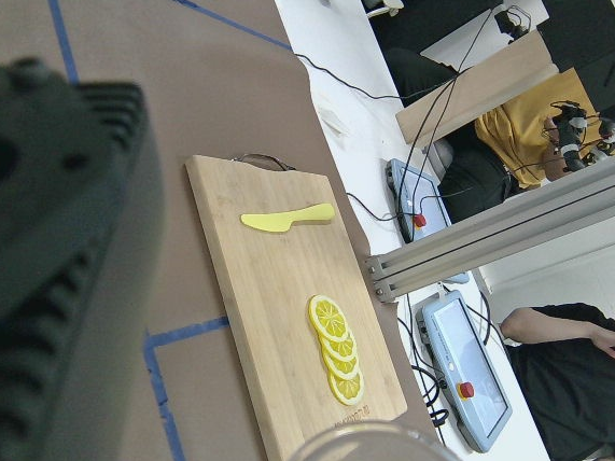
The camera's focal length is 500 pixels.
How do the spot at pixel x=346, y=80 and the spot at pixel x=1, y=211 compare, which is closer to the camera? It's the spot at pixel x=1, y=211.
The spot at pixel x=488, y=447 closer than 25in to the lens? no
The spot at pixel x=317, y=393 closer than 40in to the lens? yes
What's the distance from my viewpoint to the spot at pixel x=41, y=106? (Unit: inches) Depth: 2.9in.
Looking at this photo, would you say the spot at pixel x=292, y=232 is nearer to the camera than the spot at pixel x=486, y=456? yes
